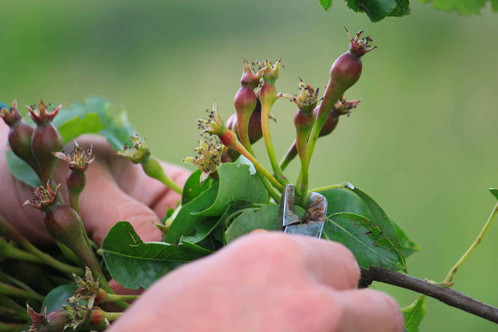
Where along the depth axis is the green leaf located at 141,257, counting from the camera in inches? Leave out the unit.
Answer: 10
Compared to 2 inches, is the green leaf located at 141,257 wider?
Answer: no
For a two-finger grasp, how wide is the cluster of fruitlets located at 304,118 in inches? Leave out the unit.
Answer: 3
